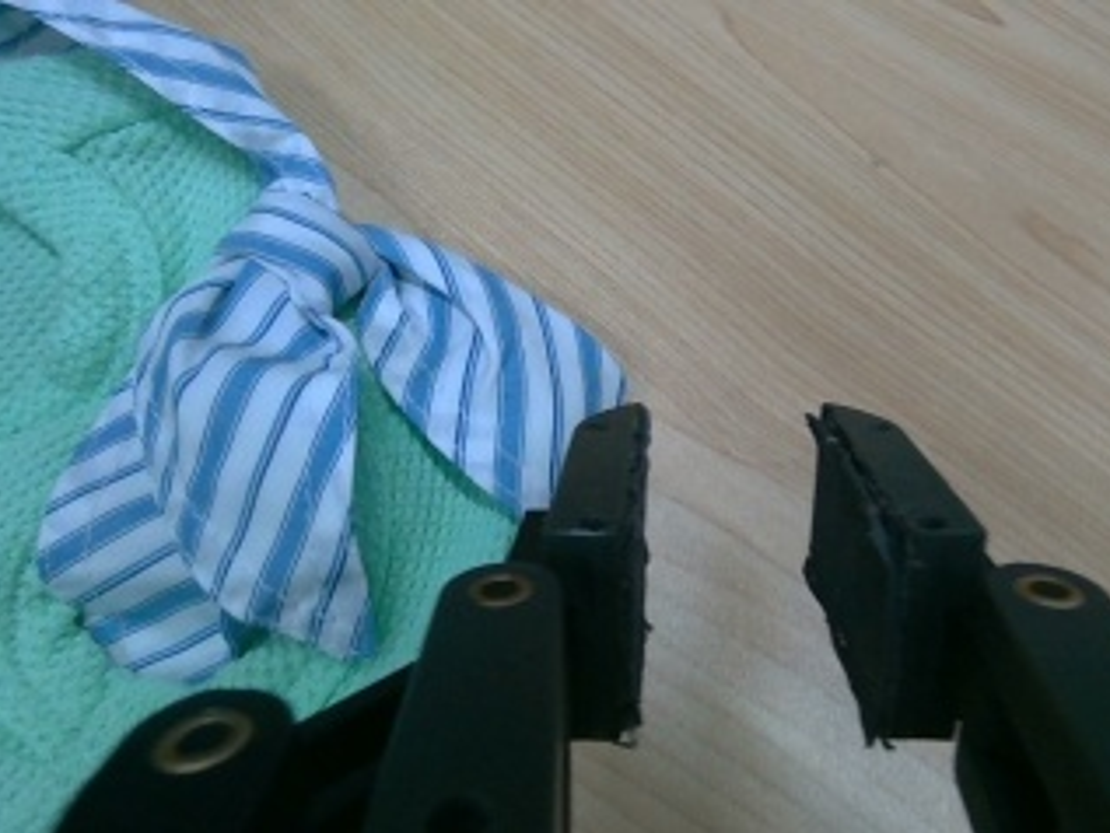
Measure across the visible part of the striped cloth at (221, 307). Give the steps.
Real span ≈ 7.8 cm
Edge pixels: (40, 533), (328, 176)
Span in the image = sqrt((328 - 40)^2 + (533 - 176)^2) = 459 px
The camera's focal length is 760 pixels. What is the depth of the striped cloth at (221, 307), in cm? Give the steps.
Depth = focal length * real span / span in the image = 760 * 7.8 / 459 = 12.9 cm
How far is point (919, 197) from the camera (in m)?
0.179
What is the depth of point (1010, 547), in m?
0.148
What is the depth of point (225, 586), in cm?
12.0
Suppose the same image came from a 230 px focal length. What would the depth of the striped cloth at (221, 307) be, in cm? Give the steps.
Depth = focal length * real span / span in the image = 230 * 7.8 / 459 = 3.9 cm
